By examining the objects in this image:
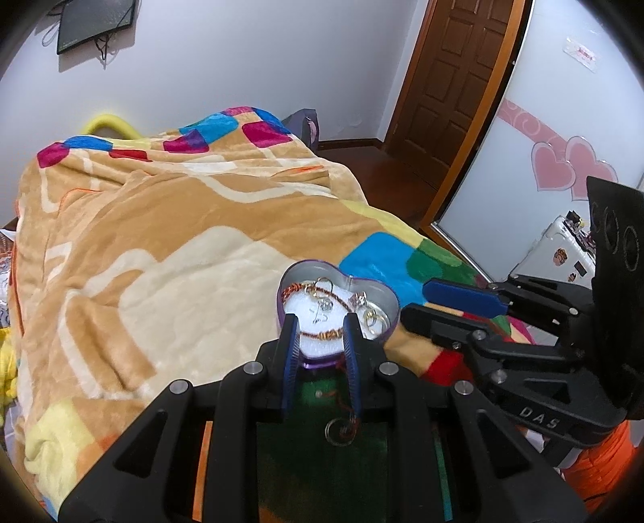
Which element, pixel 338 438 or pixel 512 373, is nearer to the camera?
pixel 512 373

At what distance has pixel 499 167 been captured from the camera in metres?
0.817

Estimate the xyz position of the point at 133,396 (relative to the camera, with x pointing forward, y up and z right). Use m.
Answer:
(0.120, -0.101, -0.138)

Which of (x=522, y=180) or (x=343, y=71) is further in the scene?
(x=343, y=71)

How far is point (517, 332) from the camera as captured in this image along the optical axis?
0.239m

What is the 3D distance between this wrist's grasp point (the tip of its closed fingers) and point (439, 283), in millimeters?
81

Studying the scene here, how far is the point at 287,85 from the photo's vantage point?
1.201 m

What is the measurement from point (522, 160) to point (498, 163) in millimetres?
123

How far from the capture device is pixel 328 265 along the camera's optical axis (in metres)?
0.220

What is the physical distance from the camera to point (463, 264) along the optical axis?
31.3 centimetres

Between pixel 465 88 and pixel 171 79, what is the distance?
1.783 meters

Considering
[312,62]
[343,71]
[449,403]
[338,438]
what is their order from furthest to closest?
[343,71]
[312,62]
[338,438]
[449,403]

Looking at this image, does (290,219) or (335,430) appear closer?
(335,430)

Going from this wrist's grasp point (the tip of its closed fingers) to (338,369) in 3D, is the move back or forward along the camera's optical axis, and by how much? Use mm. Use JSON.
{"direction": "forward", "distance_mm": 38}

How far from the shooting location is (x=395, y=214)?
1.403 m

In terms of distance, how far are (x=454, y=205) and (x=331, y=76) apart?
1132 mm

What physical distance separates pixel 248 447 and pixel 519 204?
117.8 centimetres

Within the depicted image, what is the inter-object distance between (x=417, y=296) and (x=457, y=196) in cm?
106.0

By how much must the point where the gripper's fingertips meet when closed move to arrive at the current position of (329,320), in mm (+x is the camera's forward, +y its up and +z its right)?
(62, -13, 6)

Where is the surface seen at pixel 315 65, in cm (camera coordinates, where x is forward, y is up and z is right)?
(118.4, 119.7, -4.1)

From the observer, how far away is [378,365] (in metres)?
0.078

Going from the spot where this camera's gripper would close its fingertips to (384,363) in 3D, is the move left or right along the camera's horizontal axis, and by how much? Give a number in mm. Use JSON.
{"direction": "right", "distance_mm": 22}

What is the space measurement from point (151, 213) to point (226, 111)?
0.519m

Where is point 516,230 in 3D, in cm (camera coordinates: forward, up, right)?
(84.3, 12.7, 85.8)

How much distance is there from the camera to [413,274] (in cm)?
26.4

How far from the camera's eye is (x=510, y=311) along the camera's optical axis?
125mm

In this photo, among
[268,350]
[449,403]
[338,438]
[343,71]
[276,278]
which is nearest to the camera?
[449,403]
